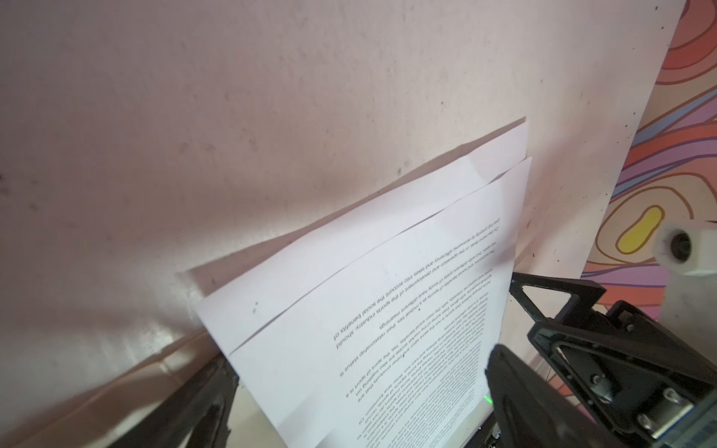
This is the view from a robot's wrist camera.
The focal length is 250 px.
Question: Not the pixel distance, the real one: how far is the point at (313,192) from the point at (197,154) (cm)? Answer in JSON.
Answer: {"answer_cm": 3.8}

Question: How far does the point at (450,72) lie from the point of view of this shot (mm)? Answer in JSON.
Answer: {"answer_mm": 116}

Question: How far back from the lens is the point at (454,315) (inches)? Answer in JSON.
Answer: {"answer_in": 7.8}

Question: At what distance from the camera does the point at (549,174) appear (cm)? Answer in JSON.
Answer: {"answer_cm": 22.4}

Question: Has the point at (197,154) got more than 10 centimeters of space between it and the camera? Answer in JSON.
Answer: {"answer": false}

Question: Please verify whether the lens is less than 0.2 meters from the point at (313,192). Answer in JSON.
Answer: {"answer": true}

